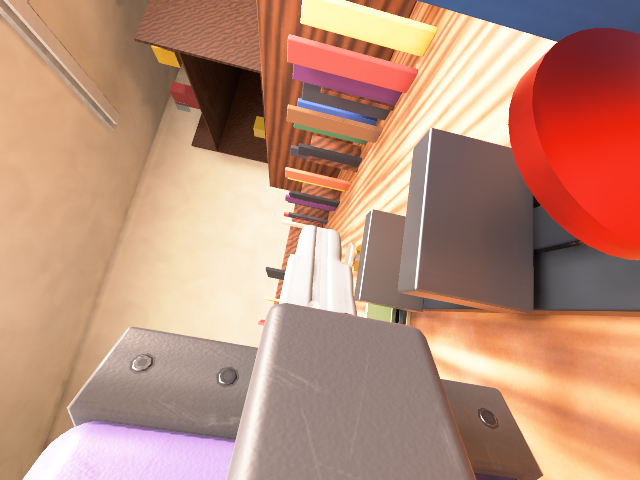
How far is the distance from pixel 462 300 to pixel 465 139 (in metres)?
0.126

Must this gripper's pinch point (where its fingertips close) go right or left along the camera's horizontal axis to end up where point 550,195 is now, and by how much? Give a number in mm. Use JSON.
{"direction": "right", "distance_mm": 89}

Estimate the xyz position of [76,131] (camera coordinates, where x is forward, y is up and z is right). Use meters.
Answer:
(2.563, 0.951, -2.134)

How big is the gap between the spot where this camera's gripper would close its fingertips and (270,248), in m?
3.633

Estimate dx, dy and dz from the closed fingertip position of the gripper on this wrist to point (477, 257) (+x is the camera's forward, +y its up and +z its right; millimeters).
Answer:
(53, -8, 115)

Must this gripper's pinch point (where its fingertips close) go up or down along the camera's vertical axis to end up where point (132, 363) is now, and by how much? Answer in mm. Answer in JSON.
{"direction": "down", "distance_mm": 21}

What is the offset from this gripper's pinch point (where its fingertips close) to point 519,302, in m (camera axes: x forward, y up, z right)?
(0.049, -0.039, 0.143)

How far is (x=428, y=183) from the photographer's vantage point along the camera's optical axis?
0.718 ft

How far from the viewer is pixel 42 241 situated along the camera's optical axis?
8.037 ft

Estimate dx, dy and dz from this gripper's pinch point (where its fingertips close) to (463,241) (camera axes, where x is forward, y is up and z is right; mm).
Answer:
(54, 4, 106)

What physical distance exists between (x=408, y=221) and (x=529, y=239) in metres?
0.089

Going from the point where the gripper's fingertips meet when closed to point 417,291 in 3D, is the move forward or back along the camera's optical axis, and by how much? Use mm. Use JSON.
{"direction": "forward", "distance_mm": 44}

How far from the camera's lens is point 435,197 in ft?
0.712

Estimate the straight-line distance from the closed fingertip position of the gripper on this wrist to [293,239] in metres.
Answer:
2.099

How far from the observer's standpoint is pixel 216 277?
11.697ft

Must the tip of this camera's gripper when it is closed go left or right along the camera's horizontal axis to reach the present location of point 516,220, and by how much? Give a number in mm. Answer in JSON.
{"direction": "right", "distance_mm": 151}

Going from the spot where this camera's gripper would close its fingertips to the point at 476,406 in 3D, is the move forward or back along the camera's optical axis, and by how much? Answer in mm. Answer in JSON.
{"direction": "back", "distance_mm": 87}

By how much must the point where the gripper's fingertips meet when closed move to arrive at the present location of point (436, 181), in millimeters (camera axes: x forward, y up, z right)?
(62, 49, 90)

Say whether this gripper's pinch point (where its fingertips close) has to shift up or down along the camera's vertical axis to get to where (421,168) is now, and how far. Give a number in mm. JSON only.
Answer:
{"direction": "up", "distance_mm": 62}

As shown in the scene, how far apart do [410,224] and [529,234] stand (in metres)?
0.088
